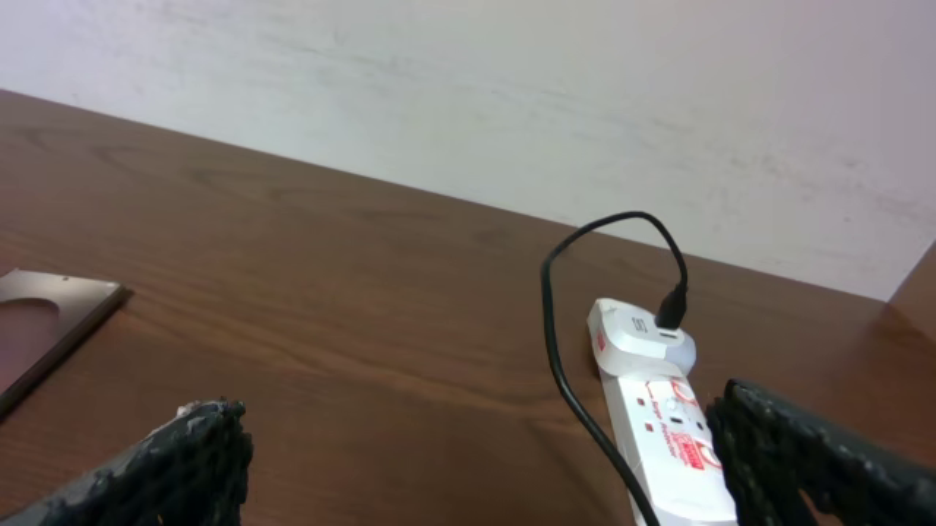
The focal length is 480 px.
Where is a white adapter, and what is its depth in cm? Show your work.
Location: (645, 355)
Endpoints: (613, 425), (698, 404)
Span in pixels = sqrt((698 - 613)^2 + (425 - 404)^2) = 88 px
Physical span ≈ 6.4 cm
Depth = focal length * physical span / span in pixels = 480 * 6.4 / 88 = 34.9 cm
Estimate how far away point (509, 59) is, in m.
0.53
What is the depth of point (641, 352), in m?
0.33
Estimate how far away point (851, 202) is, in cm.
57.4
